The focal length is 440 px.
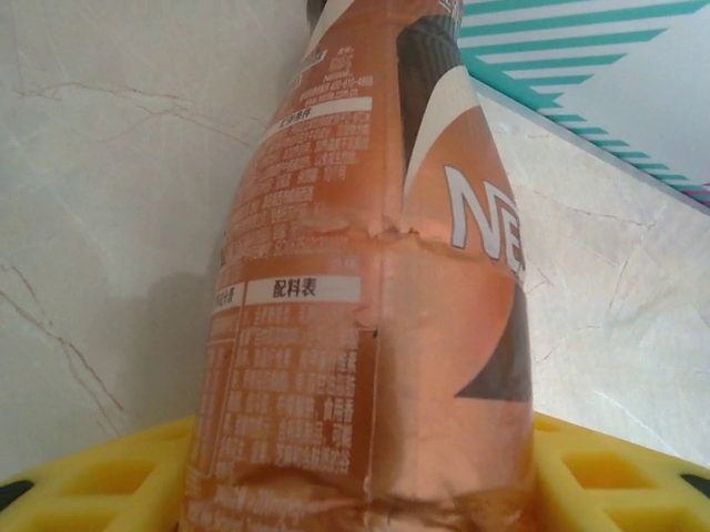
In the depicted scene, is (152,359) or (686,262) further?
(686,262)

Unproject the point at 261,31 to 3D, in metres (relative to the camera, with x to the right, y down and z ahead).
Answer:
(-0.024, -0.064, 0.117)

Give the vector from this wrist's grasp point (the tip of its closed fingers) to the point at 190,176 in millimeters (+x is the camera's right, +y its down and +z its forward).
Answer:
(-39, -57, 13)

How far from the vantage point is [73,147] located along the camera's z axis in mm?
97

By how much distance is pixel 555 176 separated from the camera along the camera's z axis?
0.148 meters

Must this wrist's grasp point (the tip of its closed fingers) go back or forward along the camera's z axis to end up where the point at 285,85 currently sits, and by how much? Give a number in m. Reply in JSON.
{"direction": "forward", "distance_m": 0.024}

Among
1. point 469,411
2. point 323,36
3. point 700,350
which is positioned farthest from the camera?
point 700,350

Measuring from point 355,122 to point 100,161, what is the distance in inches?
2.59

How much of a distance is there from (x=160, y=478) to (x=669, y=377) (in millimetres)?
171

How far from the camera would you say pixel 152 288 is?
0.325 ft

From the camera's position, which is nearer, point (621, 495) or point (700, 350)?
point (621, 495)

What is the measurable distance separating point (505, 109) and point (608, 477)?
0.115 metres

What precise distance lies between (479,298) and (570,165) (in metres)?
0.115

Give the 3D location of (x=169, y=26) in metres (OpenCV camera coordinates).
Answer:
(-0.045, -0.060, 0.108)

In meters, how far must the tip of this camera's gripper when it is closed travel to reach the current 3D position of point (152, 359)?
0.047

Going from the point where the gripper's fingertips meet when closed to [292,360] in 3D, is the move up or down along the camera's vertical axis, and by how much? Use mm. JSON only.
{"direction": "up", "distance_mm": 23}

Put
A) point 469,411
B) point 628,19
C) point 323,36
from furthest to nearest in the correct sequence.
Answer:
1. point 628,19
2. point 323,36
3. point 469,411

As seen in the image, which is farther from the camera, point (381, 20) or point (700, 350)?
point (700, 350)

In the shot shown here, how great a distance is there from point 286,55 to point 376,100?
0.062m

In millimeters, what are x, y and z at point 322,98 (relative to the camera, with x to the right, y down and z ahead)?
(-4, -28, 72)

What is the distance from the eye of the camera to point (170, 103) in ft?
0.347

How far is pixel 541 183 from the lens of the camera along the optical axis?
145 millimetres

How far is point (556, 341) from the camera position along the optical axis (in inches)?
5.48

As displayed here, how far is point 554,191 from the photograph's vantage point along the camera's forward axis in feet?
0.482

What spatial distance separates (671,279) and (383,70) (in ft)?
0.501

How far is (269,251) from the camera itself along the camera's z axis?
6.3 centimetres

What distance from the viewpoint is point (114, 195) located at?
3.89 inches
